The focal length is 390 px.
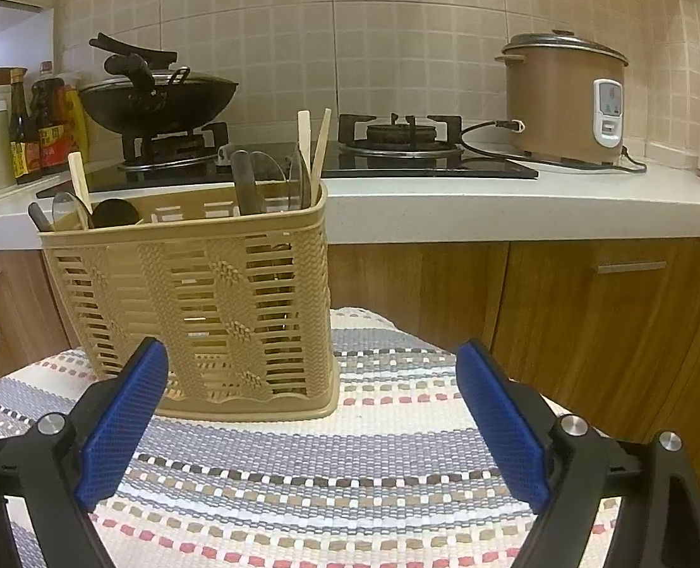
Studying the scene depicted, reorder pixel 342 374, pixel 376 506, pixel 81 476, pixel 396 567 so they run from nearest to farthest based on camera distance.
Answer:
1. pixel 81 476
2. pixel 396 567
3. pixel 376 506
4. pixel 342 374

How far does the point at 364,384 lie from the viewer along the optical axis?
0.282m

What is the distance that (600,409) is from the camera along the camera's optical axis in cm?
55.3

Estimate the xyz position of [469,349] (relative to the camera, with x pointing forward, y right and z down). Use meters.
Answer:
(0.103, 0.033, 0.018)

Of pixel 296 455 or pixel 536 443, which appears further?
pixel 296 455

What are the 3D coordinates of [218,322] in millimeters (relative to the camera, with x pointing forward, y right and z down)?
(214, -74, 23)

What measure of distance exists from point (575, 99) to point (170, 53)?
2.457 feet

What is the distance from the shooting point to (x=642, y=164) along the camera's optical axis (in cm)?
65.1

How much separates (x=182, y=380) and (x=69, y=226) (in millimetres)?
135

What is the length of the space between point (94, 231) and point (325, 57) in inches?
32.12

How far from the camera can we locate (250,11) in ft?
2.457

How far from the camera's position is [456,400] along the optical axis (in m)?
0.259

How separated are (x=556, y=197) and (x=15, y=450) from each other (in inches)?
17.64

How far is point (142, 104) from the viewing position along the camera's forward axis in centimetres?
48.8

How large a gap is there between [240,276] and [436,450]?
0.157m

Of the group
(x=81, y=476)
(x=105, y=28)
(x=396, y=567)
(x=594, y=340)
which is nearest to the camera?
(x=81, y=476)

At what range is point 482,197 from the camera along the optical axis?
1.209 feet

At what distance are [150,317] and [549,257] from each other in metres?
0.415

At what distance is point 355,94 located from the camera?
0.854m

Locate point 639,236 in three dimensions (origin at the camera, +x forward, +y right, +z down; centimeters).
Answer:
(39.3, 37.2, -4.7)

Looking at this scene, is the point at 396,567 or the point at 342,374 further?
the point at 342,374

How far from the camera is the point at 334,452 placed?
227 mm

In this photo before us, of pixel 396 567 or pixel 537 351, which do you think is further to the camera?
pixel 537 351
